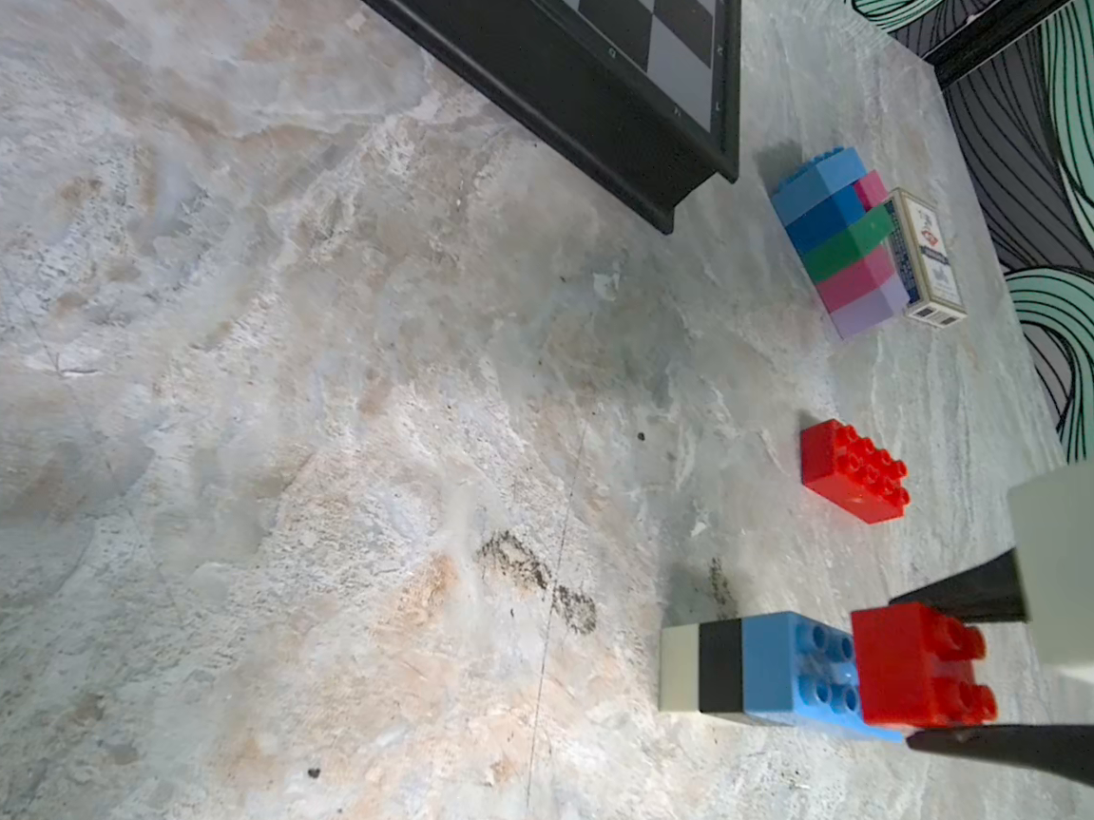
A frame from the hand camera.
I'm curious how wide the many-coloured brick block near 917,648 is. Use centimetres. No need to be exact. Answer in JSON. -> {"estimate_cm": 4}
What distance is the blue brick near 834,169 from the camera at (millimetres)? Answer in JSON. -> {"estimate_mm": 391}
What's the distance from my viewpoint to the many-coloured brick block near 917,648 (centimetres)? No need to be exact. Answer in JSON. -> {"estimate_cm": 20}
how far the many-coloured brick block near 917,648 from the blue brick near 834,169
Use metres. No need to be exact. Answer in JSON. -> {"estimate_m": 0.31}
